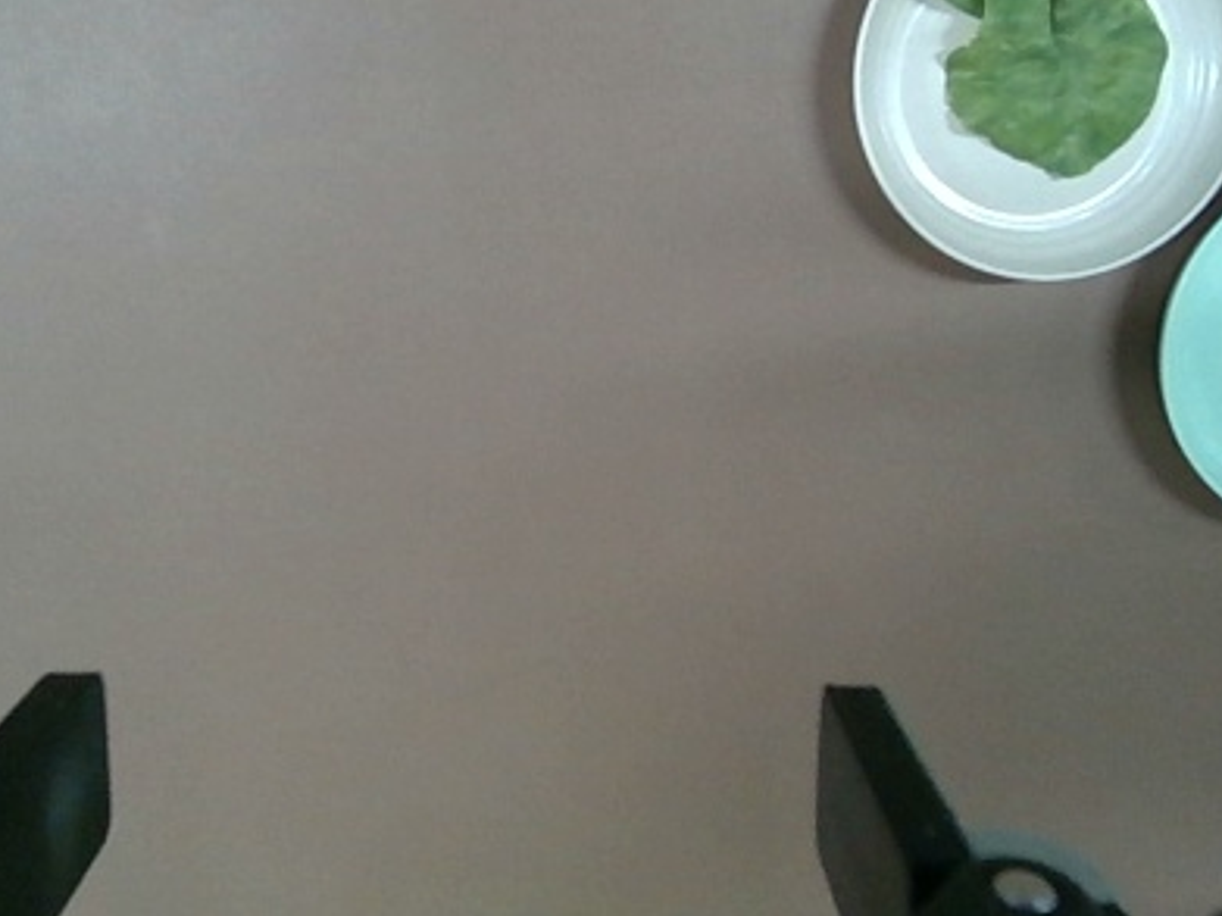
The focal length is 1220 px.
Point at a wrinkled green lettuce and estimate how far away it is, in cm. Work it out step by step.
Position in the image: (1054, 82)
Edges: (949, 76), (1153, 16)
Apparent span = √((1153 − 949)² + (76 − 16)²) = 213 px
Real span ≈ 10.4 cm
Depth = focal length × real span ÷ apparent span = 1220 × 10.4 ÷ 213 = 59.6 cm
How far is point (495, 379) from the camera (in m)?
0.615
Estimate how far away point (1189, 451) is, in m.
0.609
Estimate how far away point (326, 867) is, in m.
0.651
